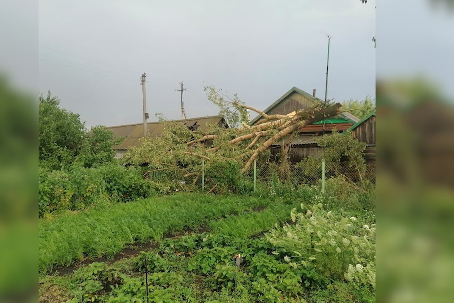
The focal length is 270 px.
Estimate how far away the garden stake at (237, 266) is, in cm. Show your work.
Edge pixels: (237, 254), (235, 289)
Real size ≈ 33.2 cm
Size in the image = √((237 − 235)² + (289 − 254)²) = 35 px
Distance = focal length × real size / size in the image = 270 × 33.2 / 35 = 256.1 cm
